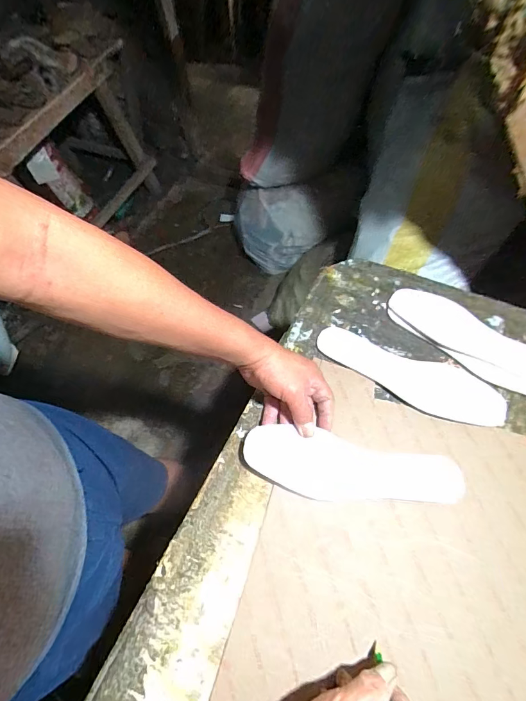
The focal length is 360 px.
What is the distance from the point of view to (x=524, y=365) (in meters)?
0.478

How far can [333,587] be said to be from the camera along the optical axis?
38.1 centimetres

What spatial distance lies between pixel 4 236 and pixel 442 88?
87.4 cm

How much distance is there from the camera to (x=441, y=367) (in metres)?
0.491

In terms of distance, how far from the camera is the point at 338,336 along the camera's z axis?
522 millimetres

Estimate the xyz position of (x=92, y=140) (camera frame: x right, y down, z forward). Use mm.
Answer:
(-797, -982, 1674)

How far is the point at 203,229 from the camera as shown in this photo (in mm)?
1607

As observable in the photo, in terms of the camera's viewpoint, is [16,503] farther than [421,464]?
No

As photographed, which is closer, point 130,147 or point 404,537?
point 404,537

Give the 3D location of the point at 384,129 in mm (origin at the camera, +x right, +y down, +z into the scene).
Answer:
(342, -621, 1009)

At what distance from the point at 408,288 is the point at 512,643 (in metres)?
0.428

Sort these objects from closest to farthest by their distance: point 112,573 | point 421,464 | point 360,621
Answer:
point 360,621 → point 421,464 → point 112,573

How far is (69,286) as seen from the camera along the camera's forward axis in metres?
0.295

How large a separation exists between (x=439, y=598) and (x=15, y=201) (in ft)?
1.716

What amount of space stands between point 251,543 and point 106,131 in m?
1.799

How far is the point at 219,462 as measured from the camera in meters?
0.447

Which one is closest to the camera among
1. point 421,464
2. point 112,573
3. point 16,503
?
point 16,503

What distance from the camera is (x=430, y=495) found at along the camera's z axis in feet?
1.348

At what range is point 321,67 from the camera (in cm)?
93.2

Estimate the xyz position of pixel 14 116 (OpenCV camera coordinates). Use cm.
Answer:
(-82.4, -77.7, 119.1)

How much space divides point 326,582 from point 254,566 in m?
0.078

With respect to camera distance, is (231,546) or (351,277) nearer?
(231,546)

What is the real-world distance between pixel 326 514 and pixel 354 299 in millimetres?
310
